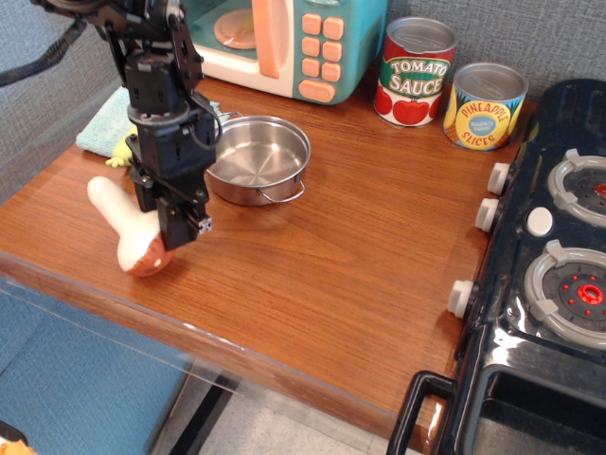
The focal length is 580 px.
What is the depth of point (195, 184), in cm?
39.6
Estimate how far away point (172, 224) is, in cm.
41.1
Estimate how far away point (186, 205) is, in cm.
40.7
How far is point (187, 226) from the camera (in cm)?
43.4
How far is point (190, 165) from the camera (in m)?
0.410
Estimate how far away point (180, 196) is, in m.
0.402
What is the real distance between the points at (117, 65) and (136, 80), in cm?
1.5
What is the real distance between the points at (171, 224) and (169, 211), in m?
0.011
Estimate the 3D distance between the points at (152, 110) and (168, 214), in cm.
7.4
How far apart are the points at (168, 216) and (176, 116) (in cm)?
7.3
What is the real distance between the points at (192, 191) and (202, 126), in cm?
4.6
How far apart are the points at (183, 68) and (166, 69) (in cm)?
1.1
